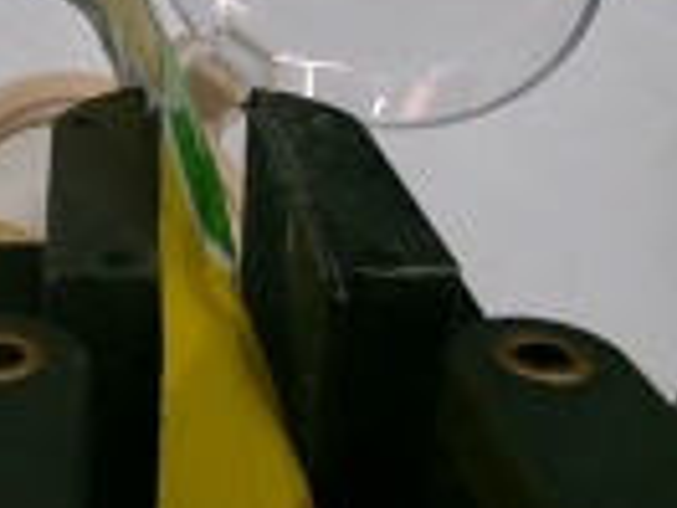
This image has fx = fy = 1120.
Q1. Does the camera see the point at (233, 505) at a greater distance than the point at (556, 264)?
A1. no

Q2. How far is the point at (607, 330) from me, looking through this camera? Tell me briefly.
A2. Maybe 425 millimetres.

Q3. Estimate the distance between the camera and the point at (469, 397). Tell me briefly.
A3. Close to 76 millimetres.

